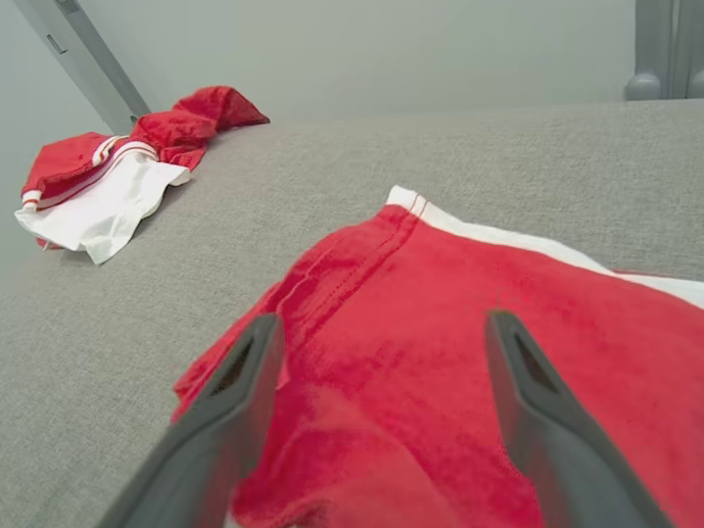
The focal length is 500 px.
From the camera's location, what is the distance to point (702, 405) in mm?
143

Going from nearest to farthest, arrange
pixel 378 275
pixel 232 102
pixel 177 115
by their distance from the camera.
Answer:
1. pixel 378 275
2. pixel 177 115
3. pixel 232 102

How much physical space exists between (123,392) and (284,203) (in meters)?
0.169

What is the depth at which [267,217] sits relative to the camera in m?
0.374

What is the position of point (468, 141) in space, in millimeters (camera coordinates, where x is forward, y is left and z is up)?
(364, -84, 88)

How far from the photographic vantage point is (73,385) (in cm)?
32.3

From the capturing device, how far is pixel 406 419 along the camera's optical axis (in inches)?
6.26

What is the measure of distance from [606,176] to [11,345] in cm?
43.9

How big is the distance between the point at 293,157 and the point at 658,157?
27.7 centimetres

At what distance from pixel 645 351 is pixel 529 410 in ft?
0.336

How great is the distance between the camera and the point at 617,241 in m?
0.242

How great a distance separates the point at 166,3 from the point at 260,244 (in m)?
0.737

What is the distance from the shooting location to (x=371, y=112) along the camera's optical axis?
82.9 cm

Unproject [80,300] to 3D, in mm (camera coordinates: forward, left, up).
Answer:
(395, 211, -29)

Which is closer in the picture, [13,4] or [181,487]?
[181,487]

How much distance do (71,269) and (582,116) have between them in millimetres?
430

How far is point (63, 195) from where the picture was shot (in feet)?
1.507

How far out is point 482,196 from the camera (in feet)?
0.998

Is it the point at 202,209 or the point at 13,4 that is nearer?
the point at 202,209

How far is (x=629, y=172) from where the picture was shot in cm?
27.8

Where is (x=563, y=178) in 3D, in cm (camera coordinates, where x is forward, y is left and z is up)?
(29.1, -12.3, 5.0)

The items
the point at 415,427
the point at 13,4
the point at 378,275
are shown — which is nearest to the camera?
the point at 415,427

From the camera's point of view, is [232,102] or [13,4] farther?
[13,4]
